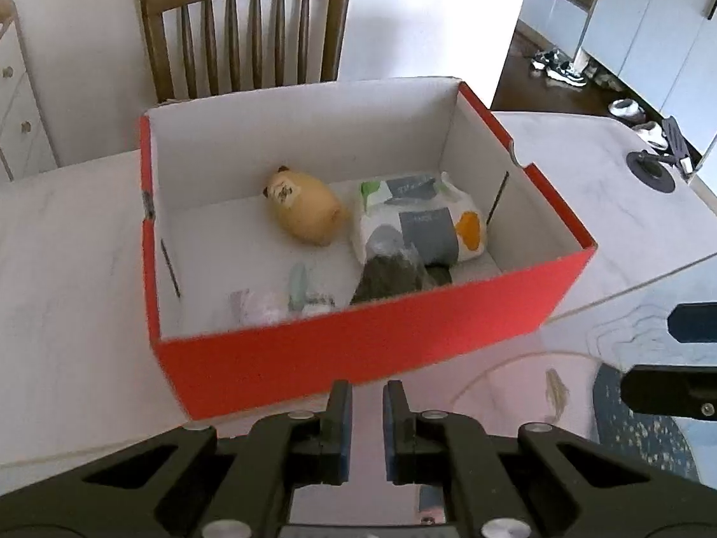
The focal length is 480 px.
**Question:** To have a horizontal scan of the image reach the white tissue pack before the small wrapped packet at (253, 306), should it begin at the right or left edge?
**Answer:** Right

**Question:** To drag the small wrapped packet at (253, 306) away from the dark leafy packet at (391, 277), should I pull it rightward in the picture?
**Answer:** No

